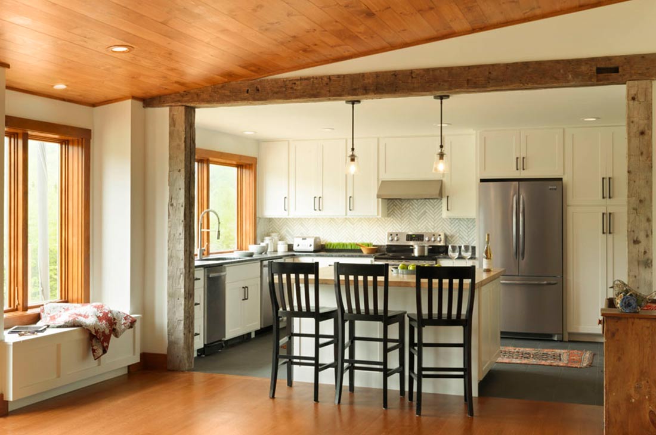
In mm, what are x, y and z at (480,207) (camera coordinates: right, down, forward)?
(1699, -109, 7613)

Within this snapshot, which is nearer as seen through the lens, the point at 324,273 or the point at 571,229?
the point at 324,273

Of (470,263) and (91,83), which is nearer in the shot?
(91,83)

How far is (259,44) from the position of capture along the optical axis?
15.1ft

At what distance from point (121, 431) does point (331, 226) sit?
5052mm

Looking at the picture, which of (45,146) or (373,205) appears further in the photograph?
(373,205)

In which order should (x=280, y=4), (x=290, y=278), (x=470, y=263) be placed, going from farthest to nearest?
(x=470, y=263) > (x=290, y=278) > (x=280, y=4)

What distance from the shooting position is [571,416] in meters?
4.61

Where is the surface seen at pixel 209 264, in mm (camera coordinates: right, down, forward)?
(-1141, 449, 6570)

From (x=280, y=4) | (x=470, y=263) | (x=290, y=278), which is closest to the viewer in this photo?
(x=280, y=4)

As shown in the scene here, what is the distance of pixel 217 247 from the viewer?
321 inches

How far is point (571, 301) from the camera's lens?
293 inches

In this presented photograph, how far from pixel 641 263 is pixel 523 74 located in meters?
1.50

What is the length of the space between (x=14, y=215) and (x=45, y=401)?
1.44 metres

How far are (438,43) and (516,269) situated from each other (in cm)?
335

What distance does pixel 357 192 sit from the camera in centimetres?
855

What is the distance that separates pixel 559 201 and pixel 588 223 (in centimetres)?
40

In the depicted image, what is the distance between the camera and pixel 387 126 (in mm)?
7547

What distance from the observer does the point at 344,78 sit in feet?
17.1

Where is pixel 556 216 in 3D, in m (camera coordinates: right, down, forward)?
(2.45, -0.01, 7.36)

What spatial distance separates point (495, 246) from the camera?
7.54 meters

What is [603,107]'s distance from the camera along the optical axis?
630cm

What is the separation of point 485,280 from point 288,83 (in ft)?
7.06
